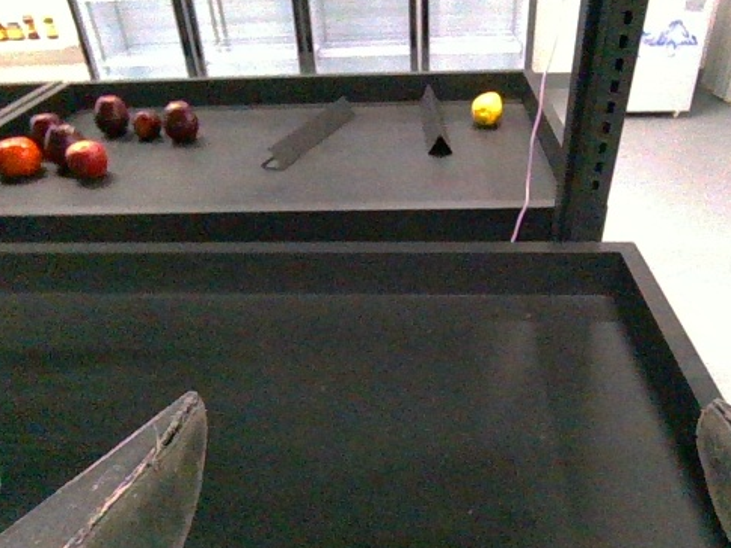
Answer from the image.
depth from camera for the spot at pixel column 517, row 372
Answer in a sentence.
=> The depth of the spot at pixel column 517, row 372 is 68.5 centimeters.
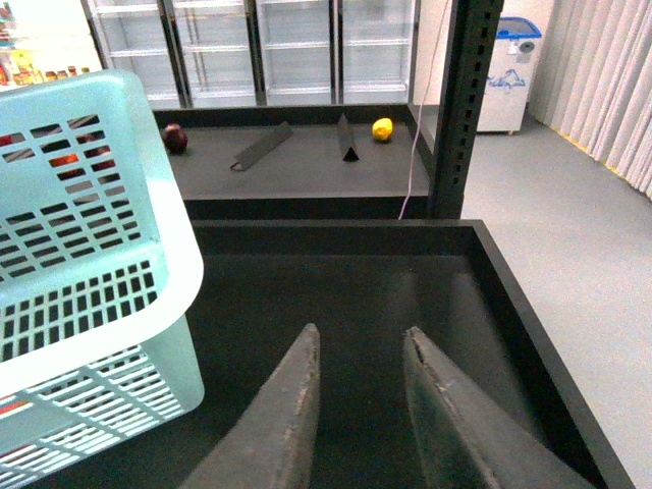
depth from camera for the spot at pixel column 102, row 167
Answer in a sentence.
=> The depth of the spot at pixel column 102, row 167 is 37.5 centimeters.
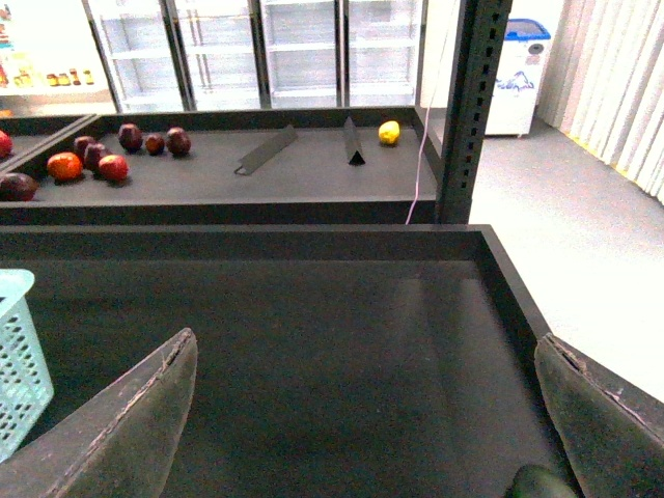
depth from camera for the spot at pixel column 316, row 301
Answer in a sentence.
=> The depth of the spot at pixel column 316, row 301 is 73.0 centimeters.
